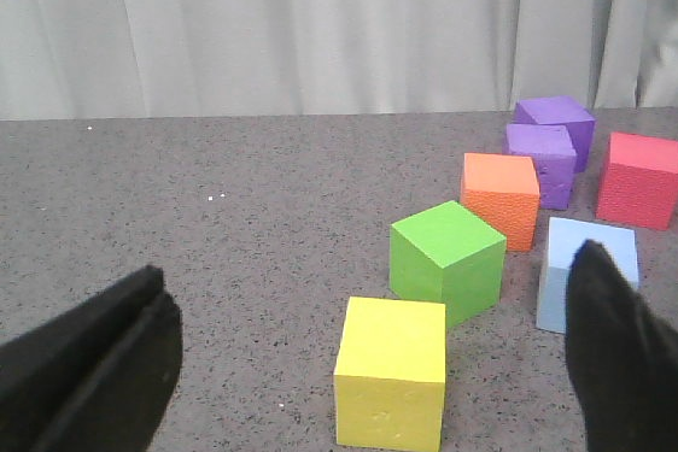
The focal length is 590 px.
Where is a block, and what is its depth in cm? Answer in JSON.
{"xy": [390, 367], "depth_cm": 32.2}
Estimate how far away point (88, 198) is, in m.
0.570
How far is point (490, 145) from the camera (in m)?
0.671
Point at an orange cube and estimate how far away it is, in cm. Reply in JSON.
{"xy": [500, 183], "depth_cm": 48.6}
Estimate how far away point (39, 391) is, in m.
0.066
